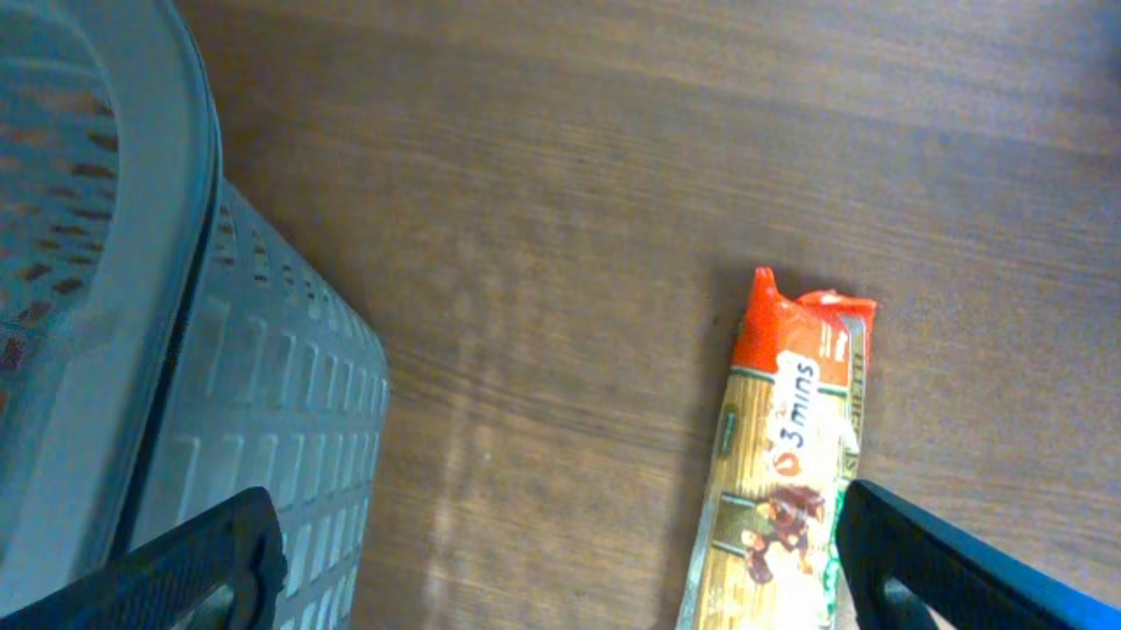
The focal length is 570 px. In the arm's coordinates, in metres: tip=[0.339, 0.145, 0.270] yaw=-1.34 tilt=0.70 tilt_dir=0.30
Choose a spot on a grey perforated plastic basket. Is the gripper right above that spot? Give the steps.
Grey perforated plastic basket: at (197, 385)
Spot straight below the gripper: (584, 472)
Error right in the picture ~ -0.099 m
Error up in the picture ~ 0.026 m
Picture right, in the arm's axes = (cos(yaw), sin(yaw)) = (cos(-1.34), sin(-1.34)) = (0.229, -0.973)
Picture up, in the arm's axes = (-sin(yaw), cos(yaw)) = (0.973, 0.229)
Move = error right * picture right + error up * picture up = -0.099 * (0.229, -0.973) + 0.026 * (0.973, 0.229) = (0.003, 0.102) m
Goal = tip + move = (0.339, 0.145) + (0.003, 0.102) = (0.342, 0.247) m
Length of the move = sqrt(0.003**2 + 0.102**2) = 0.102 m
Lined up (within 0.02 m)? 0.102 >= 0.02, so no
